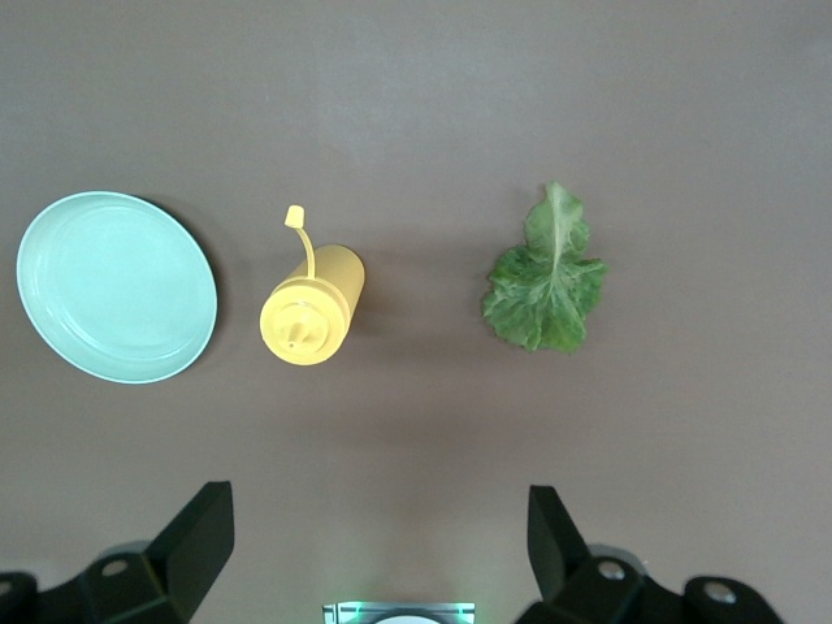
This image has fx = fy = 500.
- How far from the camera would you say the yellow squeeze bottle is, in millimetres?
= 353
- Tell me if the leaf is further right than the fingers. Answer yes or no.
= yes
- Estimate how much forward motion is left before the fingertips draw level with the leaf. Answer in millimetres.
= 348
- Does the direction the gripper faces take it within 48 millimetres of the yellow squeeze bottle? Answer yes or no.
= no
